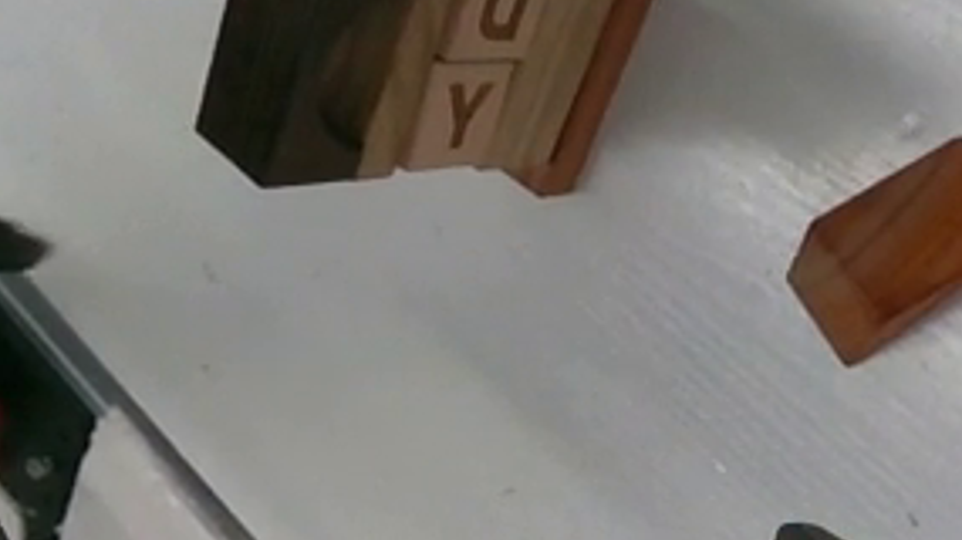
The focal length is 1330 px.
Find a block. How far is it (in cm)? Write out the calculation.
Pixel: (913, 248)
Edge pixels: (864, 189), (944, 302)
Apparent size = √((944 − 864)² + (302 − 189)²) = 138 px
True size ≈ 3.2 cm
Depth = focal length × true size / apparent size = 1330 × 3.2 / 138 = 30.8 cm
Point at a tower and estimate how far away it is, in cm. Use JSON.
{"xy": [440, 18], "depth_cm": 31.2}
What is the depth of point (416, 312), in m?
0.448
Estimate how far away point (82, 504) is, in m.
0.616
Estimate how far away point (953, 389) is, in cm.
32.5
